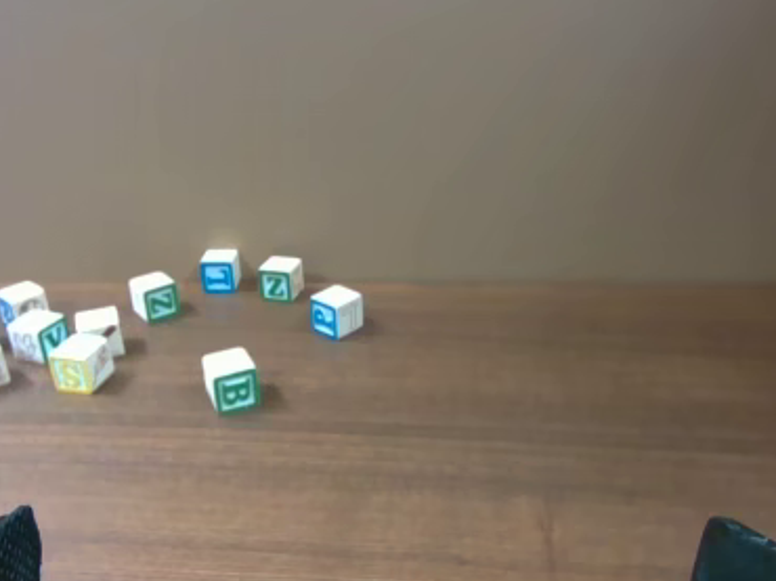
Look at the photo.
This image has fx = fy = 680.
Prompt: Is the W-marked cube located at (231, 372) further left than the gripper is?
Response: yes

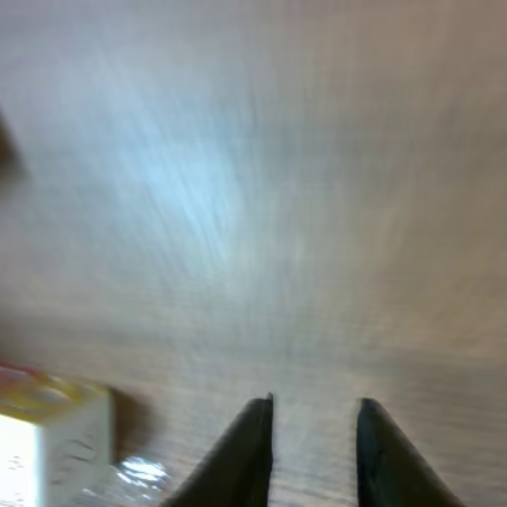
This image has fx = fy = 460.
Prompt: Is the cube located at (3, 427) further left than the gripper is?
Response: yes

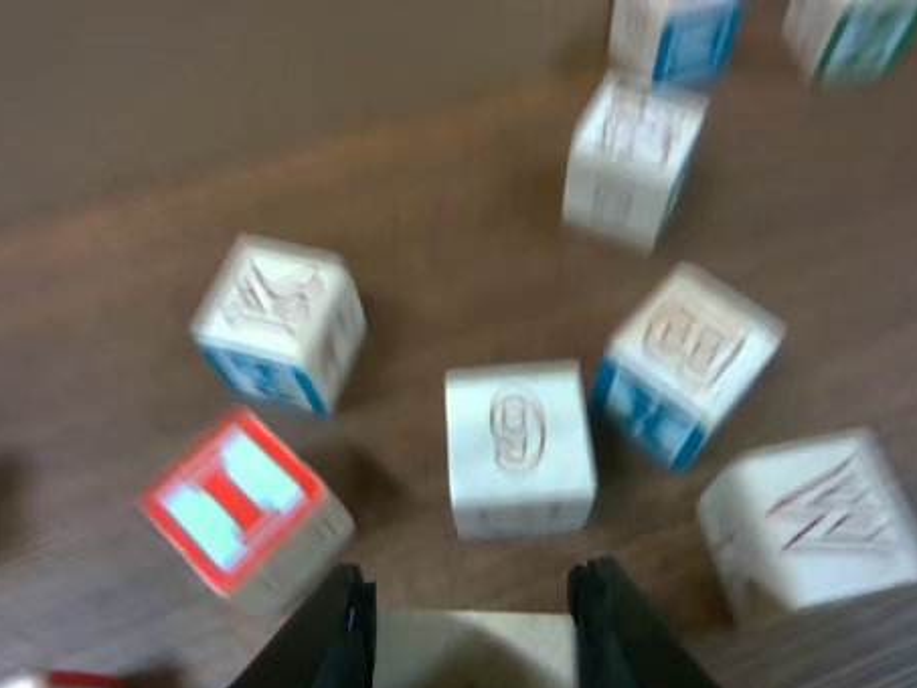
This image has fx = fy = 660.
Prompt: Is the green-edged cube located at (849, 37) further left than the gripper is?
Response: no

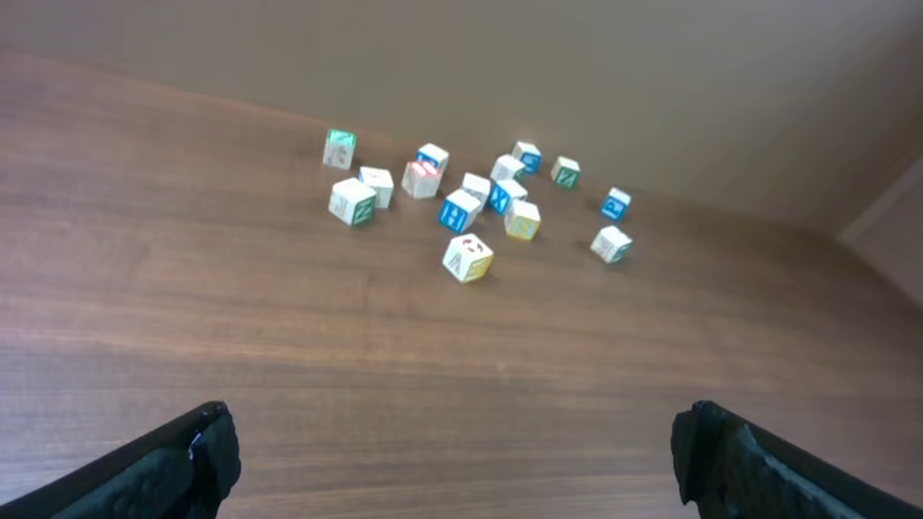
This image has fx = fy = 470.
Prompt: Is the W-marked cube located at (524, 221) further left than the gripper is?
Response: no

